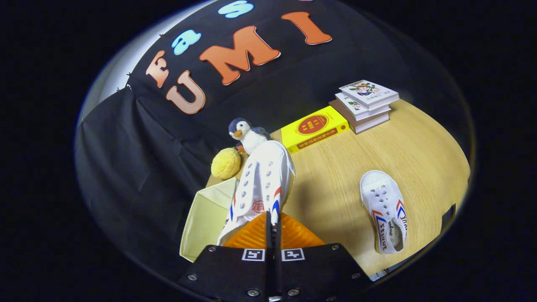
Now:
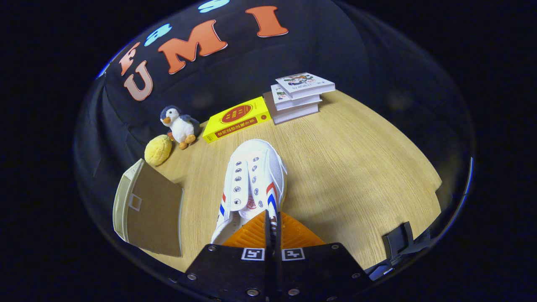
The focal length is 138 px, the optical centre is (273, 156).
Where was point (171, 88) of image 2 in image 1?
[227, 100]
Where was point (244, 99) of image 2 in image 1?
[312, 109]
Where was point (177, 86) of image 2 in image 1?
[234, 98]
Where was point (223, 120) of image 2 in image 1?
[300, 131]
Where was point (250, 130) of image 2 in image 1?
[333, 140]
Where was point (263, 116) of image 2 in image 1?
[343, 127]
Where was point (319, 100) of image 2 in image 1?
[389, 108]
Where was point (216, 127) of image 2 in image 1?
[296, 139]
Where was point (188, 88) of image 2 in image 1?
[248, 99]
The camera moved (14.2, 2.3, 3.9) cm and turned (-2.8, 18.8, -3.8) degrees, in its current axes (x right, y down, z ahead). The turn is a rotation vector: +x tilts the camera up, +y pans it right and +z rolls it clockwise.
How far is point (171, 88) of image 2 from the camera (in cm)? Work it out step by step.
Same point in image 1: (227, 100)
Lens distortion: too large to triangulate
Depth by eye ≈ 55.3 cm
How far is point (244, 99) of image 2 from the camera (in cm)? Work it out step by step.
Same point in image 1: (312, 109)
Lens distortion: too large to triangulate
Depth by eye ≈ 70.3 cm
